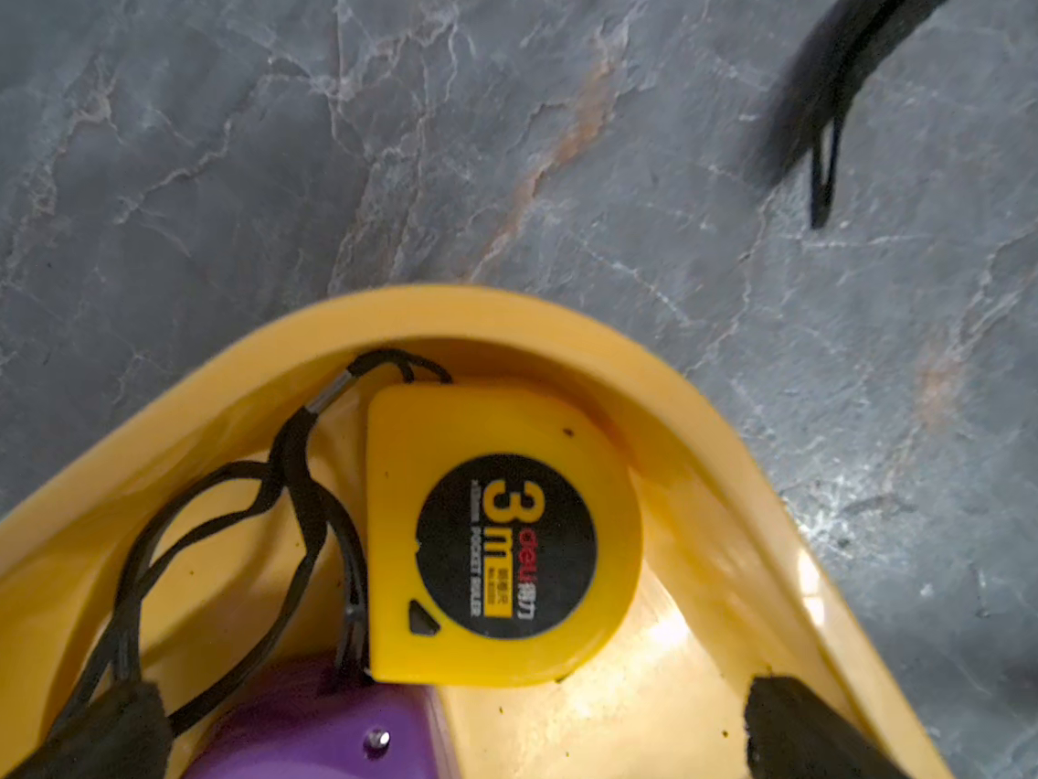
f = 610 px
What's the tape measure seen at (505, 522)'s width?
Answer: About 53 mm.
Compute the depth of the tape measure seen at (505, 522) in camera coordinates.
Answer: About 120 mm.
